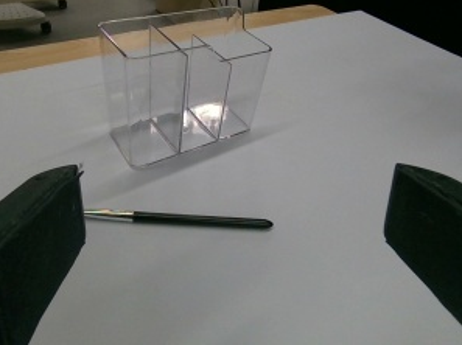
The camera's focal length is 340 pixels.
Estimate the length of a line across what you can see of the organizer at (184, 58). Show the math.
True span ≈ 11.2 cm
Edges: (181, 13), (198, 146)
Span in the image = sqrt((198 - 181)^2 + (146 - 13)^2) = 134 px
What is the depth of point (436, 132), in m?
0.365
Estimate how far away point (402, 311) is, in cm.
21.4
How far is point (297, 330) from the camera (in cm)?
19.9
